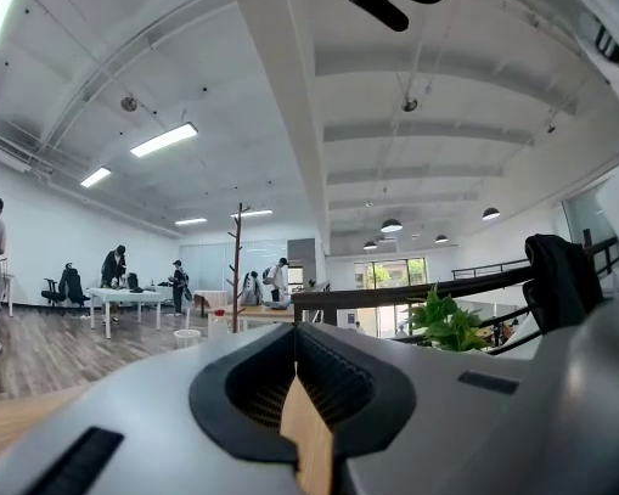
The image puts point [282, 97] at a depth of 0.93 m.
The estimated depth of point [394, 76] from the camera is 1.96 m.
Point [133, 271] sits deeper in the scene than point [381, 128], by 1.41 m.
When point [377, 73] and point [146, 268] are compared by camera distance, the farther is point [146, 268].
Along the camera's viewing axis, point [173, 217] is 5.47 m out.
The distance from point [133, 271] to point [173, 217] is 2.34 m.
